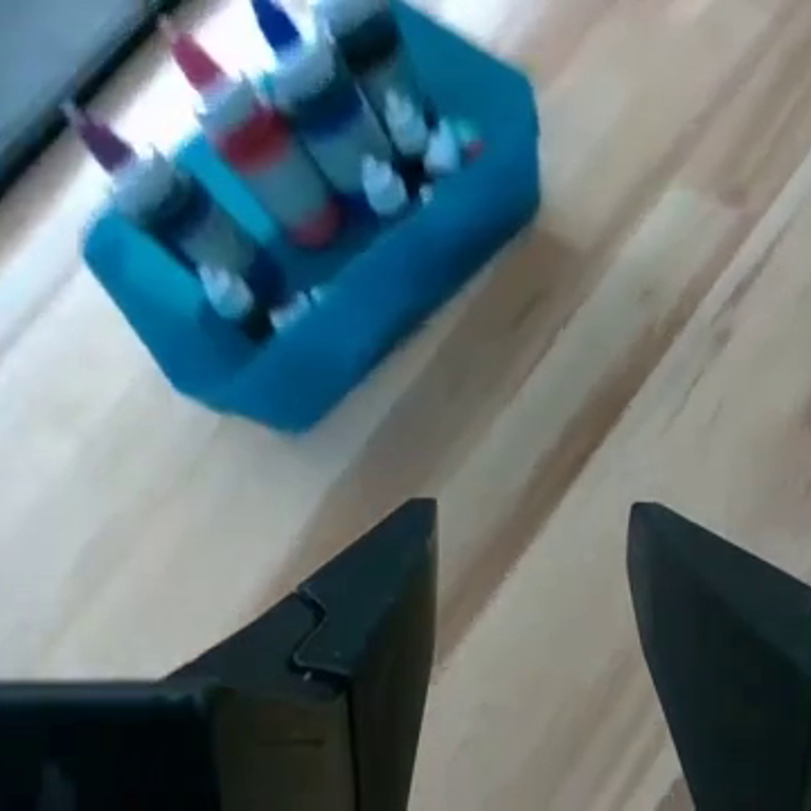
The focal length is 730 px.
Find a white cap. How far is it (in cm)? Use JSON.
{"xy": [406, 120], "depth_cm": 32.8}
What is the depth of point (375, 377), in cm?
33.3
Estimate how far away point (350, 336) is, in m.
0.305
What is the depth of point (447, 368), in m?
0.324
